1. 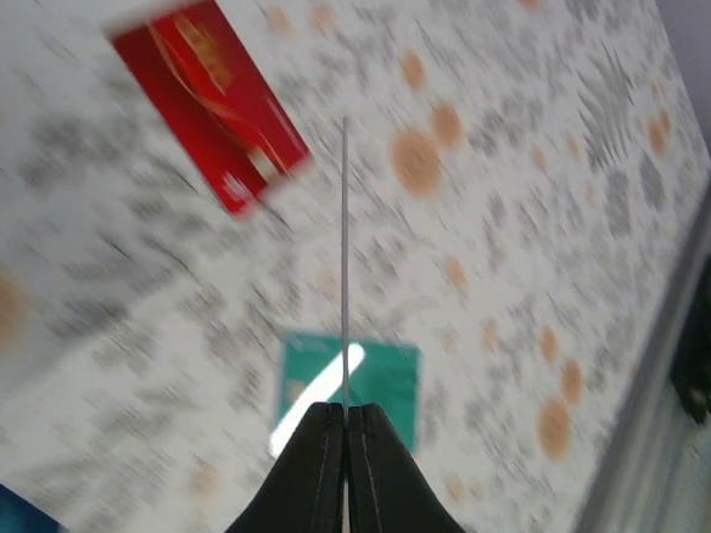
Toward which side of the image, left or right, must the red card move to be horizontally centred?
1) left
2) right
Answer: 2
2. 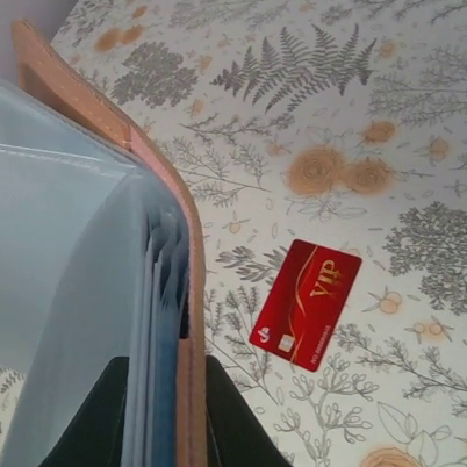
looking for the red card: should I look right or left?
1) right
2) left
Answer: 1
